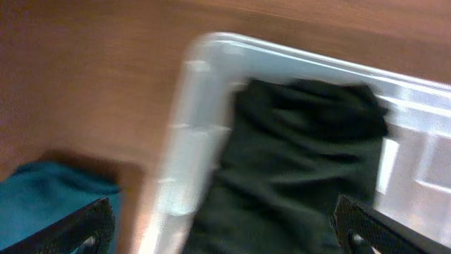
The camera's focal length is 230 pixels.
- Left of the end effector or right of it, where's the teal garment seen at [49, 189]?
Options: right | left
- left
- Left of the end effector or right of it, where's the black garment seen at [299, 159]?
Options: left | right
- right
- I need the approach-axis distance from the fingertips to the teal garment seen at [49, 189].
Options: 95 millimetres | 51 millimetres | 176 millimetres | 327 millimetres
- 176 millimetres
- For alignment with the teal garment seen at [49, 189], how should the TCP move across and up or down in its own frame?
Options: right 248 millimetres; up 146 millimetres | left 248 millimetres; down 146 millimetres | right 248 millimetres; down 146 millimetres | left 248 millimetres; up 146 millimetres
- left 248 millimetres; down 146 millimetres
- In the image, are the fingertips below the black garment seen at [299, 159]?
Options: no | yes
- yes
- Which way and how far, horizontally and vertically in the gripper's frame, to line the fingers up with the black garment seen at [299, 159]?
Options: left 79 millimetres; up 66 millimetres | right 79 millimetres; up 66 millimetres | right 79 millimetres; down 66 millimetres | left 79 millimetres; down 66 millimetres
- right 79 millimetres; down 66 millimetres
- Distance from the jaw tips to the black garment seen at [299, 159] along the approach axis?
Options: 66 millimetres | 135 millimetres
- 135 millimetres
